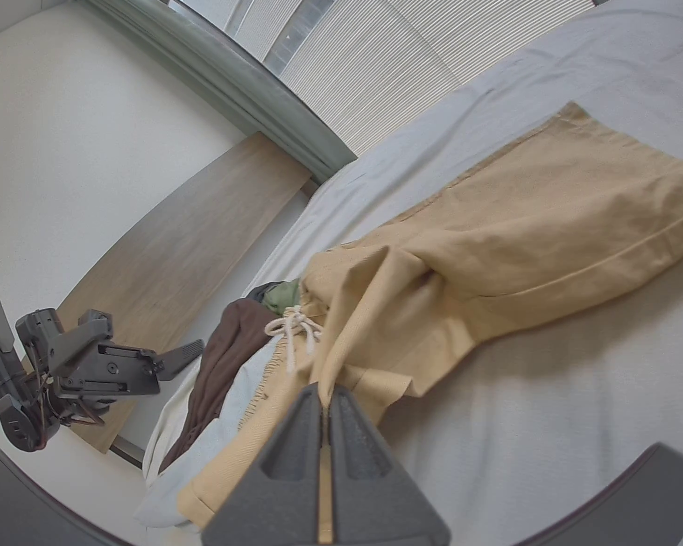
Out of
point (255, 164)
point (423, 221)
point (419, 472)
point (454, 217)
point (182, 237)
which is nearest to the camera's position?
point (419, 472)

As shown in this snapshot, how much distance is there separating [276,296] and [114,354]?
266 mm

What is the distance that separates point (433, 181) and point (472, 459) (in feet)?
1.18

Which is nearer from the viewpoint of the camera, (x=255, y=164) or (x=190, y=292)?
(x=190, y=292)

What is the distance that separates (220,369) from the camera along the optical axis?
0.35 metres

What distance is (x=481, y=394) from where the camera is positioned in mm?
125

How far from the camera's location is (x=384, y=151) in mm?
796

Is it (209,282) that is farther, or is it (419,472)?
(209,282)

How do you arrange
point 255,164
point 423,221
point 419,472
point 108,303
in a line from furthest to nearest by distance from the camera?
point 255,164 → point 108,303 → point 423,221 → point 419,472

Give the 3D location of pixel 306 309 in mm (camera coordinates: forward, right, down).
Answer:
(303, -44, 47)

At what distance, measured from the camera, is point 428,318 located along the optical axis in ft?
0.44

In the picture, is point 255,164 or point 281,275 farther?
point 255,164

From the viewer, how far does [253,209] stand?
1.01 m

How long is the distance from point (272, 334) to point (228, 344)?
0.527 feet

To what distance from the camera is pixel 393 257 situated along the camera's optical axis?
125mm

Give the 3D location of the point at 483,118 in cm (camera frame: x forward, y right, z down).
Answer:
(36.7, 27.3, -28.3)

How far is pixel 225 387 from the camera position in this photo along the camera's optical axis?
32.1cm

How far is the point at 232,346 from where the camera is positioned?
404mm

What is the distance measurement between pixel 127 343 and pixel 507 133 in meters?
1.07

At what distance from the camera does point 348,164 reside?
114.6 cm

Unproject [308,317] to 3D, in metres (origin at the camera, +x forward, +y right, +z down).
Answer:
(0.296, -0.041, 0.055)

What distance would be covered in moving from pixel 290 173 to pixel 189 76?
828 mm

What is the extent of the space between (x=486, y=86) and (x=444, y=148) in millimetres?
306
